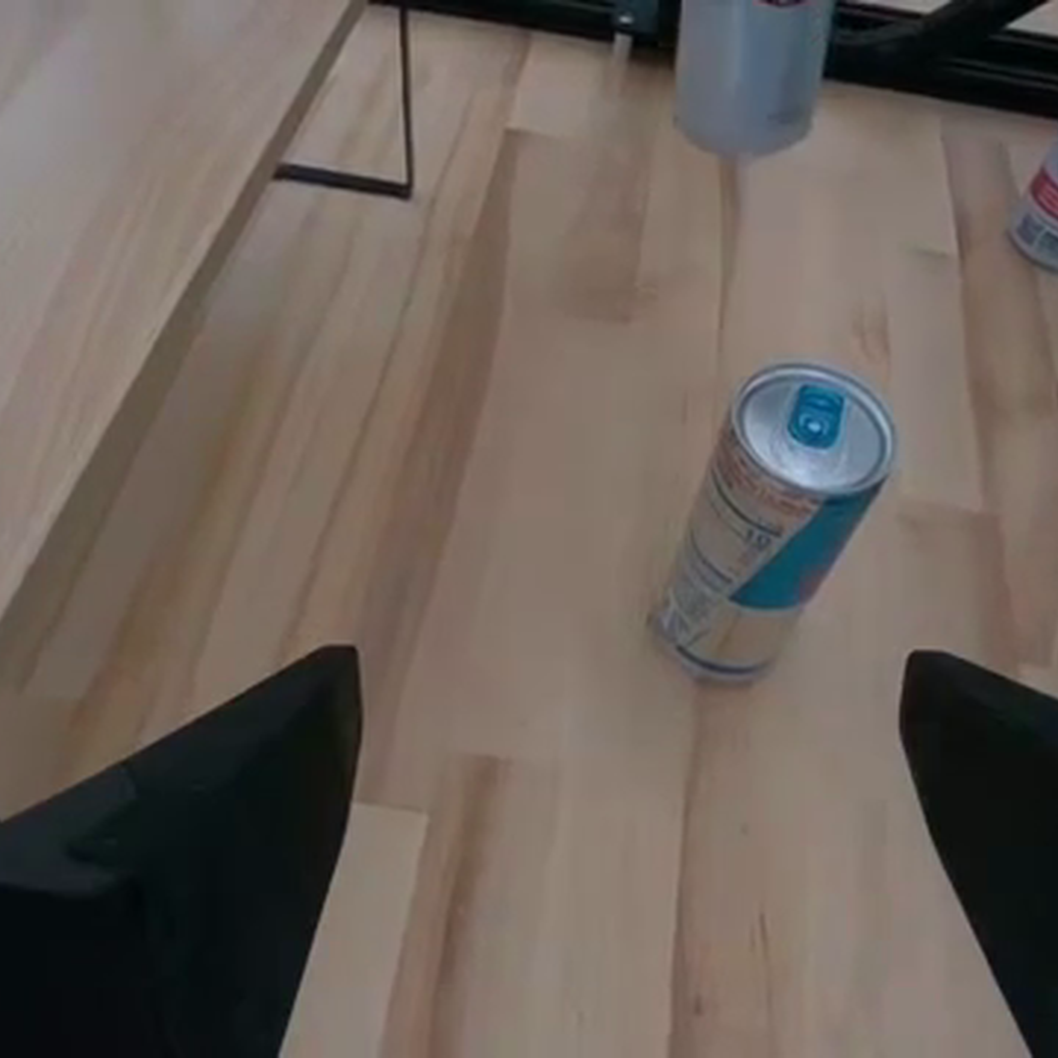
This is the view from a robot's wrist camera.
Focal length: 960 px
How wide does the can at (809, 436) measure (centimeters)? 4.9 cm
